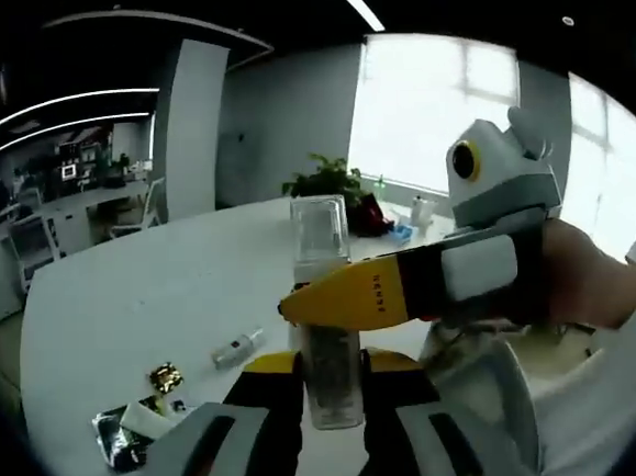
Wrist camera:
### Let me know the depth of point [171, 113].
about 6.6 ft

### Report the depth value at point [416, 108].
about 6.5 ft

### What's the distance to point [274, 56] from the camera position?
about 8.4 ft

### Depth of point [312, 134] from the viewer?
about 8.7 ft

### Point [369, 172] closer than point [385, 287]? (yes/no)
no

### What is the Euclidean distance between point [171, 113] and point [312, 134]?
about 5.8 ft

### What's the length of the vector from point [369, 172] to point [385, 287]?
about 8.4 ft

